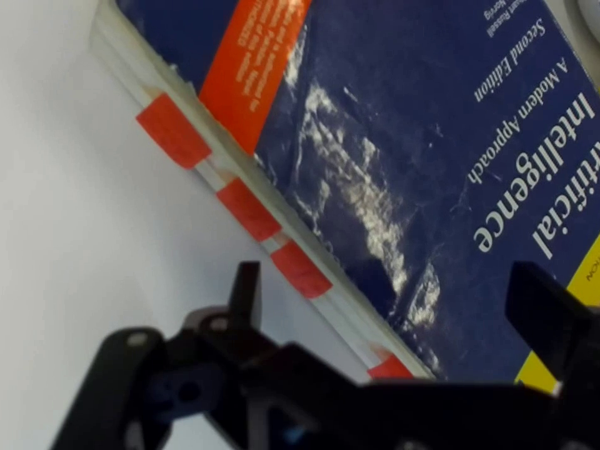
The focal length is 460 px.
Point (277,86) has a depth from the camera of 16 centimeters.
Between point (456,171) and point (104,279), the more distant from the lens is point (456,171).
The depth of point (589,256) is 24 centimeters.
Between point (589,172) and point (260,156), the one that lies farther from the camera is point (589,172).
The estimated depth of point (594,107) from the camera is 24 centimeters.
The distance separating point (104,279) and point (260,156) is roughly 8 centimeters.
